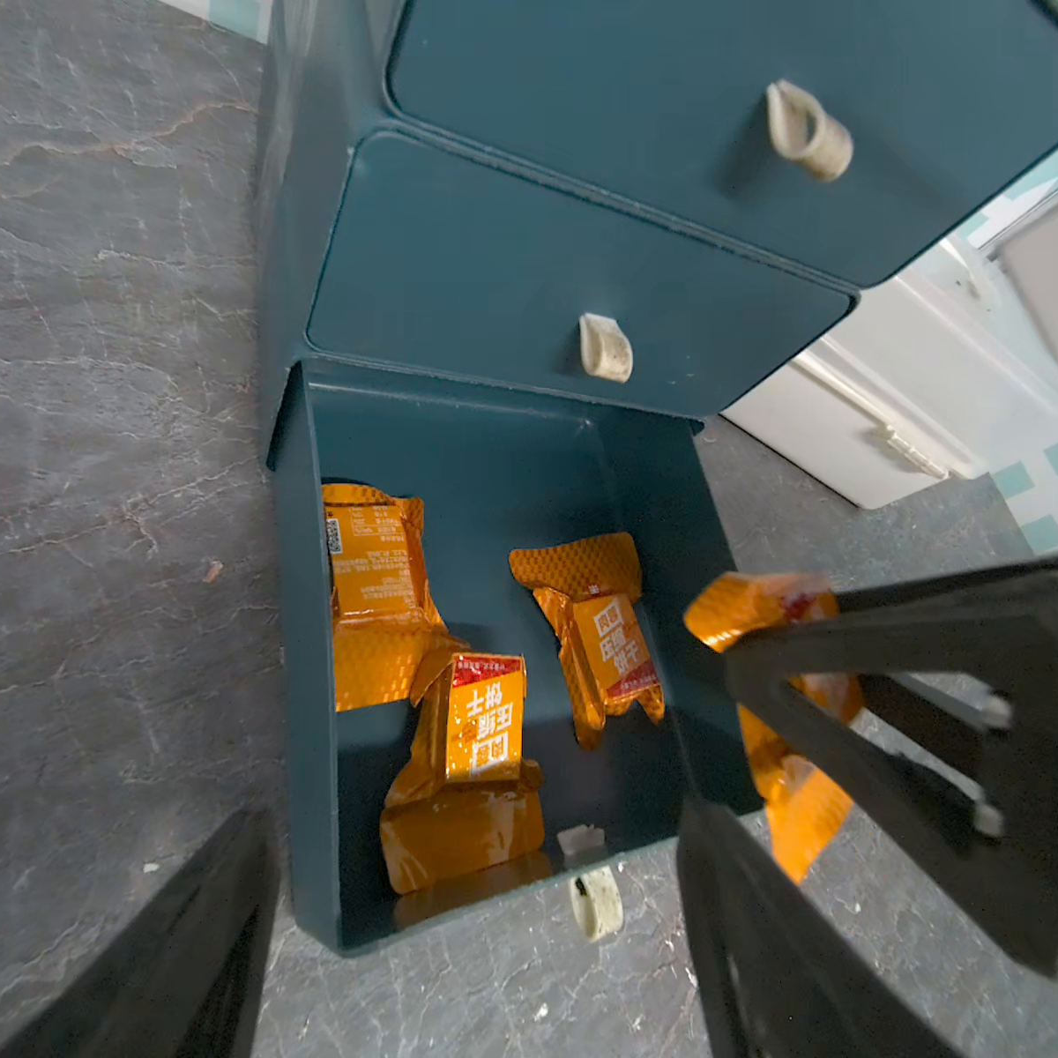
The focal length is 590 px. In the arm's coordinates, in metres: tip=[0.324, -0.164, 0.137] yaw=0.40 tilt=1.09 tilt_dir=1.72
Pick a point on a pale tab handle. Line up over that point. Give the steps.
Pale tab handle: at (809, 137)
Going straight down, the gripper lands at: (352, 869)
Offset right in the image ~ 0.054 m
Offset up in the image ~ 0.130 m
Image right, in the arm's axes = (cos(yaw), sin(yaw)) = (cos(0.40), sin(0.40)) = (0.921, 0.389)
Image up, in the arm's axes = (-sin(yaw), cos(yaw)) = (-0.389, 0.921)
Move = offset right * image right + offset up * image up = 0.054 * (0.921, 0.389) + 0.130 * (-0.389, 0.921) = (-0.001, 0.141) m
New position = tip + move = (0.324, -0.164) + (-0.001, 0.141) = (0.323, -0.023) m
Distance to move = sqrt((-0.001)**2 + 0.141**2) = 0.141 m
Already lined up (within 0.02 m)? 0.141 >= 0.02, so no
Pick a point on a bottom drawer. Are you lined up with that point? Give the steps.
Bottom drawer: at (527, 472)
Going straight down, the gripper lands at: (352, 869)
Offset right in the image ~ 0.089 m
Offset up in the image ~ 0.173 m
Image right, in the arm's axes = (cos(yaw), sin(yaw)) = (cos(0.40), sin(0.40)) = (0.921, 0.389)
Image up, in the arm's axes = (-sin(yaw), cos(yaw)) = (-0.389, 0.921)
Move = offset right * image right + offset up * image up = 0.089 * (0.921, 0.389) + 0.173 * (-0.389, 0.921) = (0.015, 0.194) m
New position = tip + move = (0.324, -0.164) + (0.015, 0.194) = (0.339, 0.030) m
Distance to move = sqrt(0.015**2 + 0.194**2) = 0.195 m
Lined up (within 0.02 m)? 0.195 >= 0.02, so no
